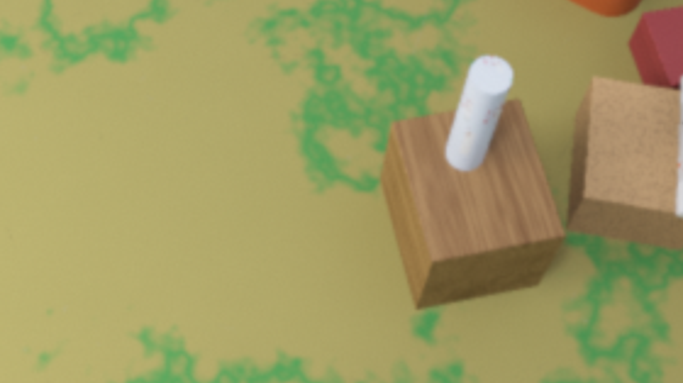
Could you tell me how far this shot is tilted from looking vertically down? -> around 24 deg
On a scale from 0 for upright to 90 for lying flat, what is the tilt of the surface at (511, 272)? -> around 0 deg
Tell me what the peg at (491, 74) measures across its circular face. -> around 16 millimetres
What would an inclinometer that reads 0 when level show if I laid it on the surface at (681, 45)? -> around 0 deg
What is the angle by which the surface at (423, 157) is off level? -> around 0 deg
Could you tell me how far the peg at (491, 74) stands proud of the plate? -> around 68 millimetres
